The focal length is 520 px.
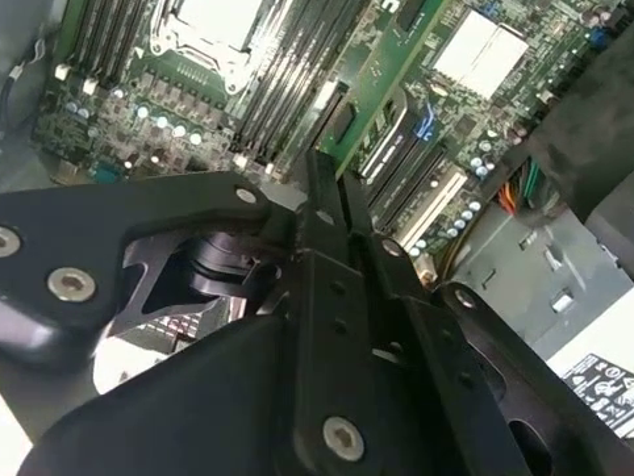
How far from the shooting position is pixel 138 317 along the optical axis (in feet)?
0.33

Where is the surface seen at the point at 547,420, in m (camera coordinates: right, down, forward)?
(0.043, 0.034, 0.102)

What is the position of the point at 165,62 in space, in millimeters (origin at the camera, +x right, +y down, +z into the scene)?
(-104, -120, 345)

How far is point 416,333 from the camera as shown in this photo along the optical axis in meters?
0.10

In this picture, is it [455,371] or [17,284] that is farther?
[455,371]

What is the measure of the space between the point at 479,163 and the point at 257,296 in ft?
0.96

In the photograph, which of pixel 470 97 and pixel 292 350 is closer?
pixel 292 350

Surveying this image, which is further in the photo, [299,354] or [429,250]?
[429,250]

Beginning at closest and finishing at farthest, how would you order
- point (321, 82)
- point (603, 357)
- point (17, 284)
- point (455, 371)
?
point (17, 284), point (455, 371), point (603, 357), point (321, 82)

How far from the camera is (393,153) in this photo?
0.37 metres

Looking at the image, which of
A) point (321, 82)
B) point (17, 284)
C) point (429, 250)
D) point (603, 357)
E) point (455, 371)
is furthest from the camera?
point (429, 250)

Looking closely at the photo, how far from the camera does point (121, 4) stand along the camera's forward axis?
1.058ft

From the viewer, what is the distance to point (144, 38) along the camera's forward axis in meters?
0.34

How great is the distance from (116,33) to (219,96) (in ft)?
0.26

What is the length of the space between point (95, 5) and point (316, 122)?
0.541 ft

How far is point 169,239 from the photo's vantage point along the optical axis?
9.8cm

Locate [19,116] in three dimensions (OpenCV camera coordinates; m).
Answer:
(-0.201, -0.082, 0.336)

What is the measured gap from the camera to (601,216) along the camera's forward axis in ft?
0.86

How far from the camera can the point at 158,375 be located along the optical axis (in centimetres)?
7.1

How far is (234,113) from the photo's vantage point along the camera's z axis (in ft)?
1.20

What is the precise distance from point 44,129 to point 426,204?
29.2 centimetres

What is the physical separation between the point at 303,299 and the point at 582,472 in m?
0.06

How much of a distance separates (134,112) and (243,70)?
0.09 metres
